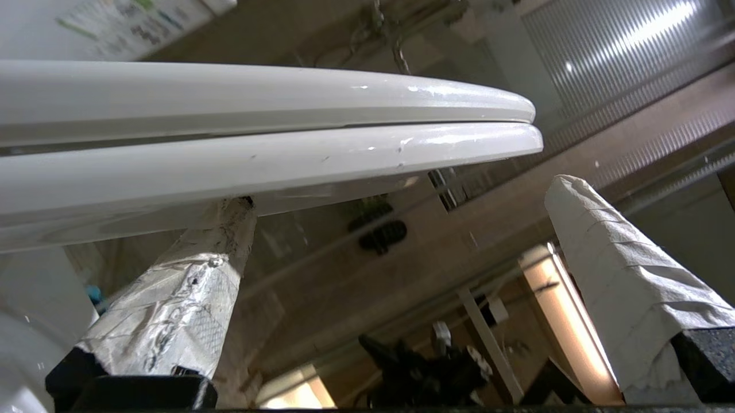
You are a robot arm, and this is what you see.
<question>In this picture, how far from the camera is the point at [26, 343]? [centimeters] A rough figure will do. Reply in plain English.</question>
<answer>39cm from the camera.</answer>
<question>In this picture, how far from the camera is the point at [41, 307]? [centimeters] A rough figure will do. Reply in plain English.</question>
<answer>39cm from the camera.</answer>
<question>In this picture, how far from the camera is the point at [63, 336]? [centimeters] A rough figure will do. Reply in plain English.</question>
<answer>41cm from the camera.</answer>
